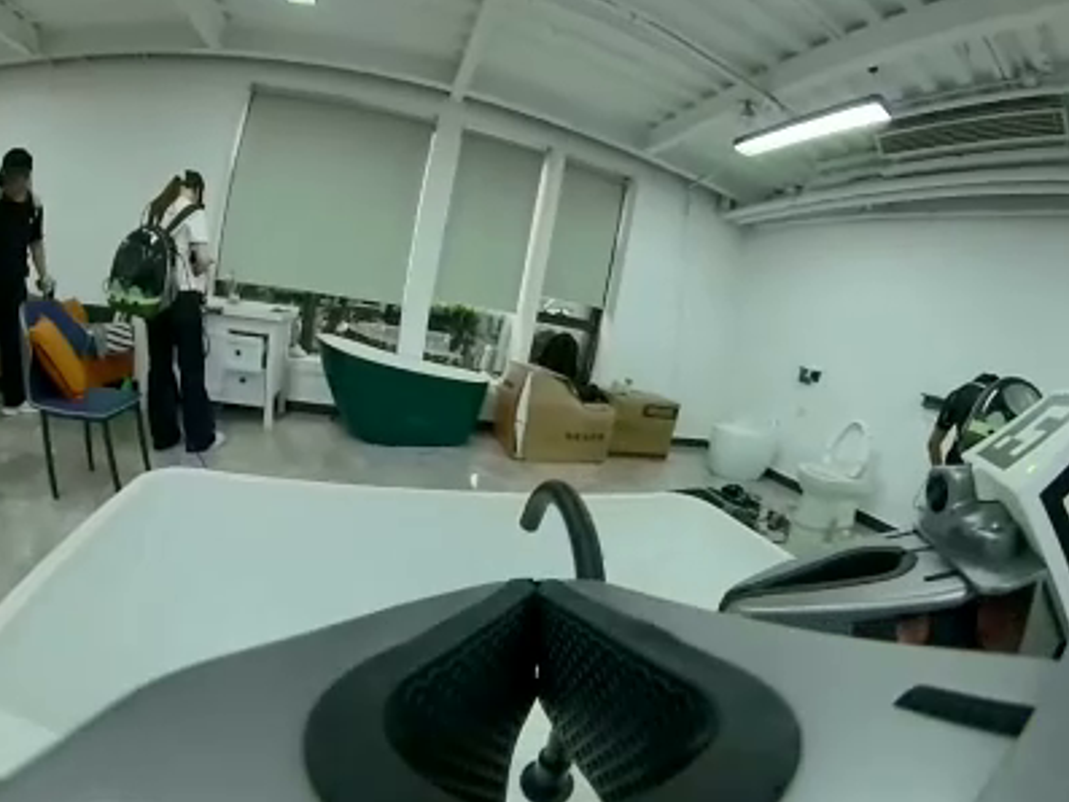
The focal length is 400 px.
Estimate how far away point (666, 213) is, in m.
3.551
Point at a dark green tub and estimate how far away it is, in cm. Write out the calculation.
Location: (399, 388)
Endpoints: (326, 381), (477, 421)
Apparent span = √((477 - 326)² + (421 - 381)²) = 156 px
True span ≈ 105.4 cm
Depth = focal length × true span / apparent span = 400 × 105.4 / 156 = 270.3 cm
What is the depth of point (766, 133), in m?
2.180
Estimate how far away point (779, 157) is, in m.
2.863
